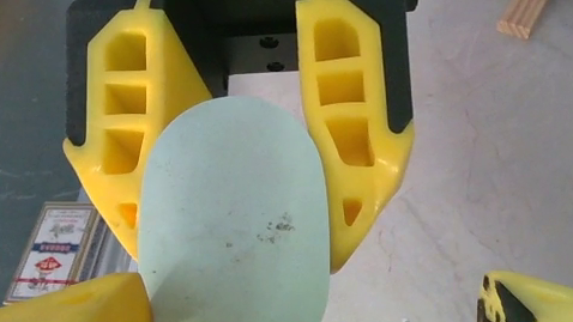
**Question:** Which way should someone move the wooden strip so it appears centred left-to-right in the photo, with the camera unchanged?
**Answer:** left

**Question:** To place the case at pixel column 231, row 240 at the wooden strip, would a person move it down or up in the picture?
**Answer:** up

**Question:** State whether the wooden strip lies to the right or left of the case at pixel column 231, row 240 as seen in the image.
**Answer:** right

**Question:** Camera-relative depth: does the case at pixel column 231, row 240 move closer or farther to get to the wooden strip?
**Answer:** farther

